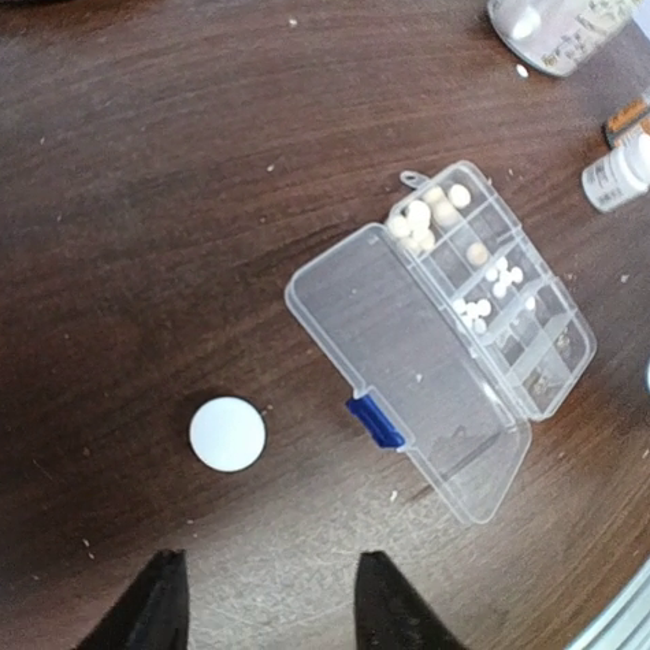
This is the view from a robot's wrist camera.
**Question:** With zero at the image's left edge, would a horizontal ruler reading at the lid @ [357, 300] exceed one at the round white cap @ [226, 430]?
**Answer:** yes

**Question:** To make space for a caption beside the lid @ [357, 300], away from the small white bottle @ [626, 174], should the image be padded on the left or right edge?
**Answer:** left

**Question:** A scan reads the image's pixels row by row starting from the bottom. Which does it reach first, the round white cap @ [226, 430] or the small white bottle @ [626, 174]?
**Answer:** the round white cap

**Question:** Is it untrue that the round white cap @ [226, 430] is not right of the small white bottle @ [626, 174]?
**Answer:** no

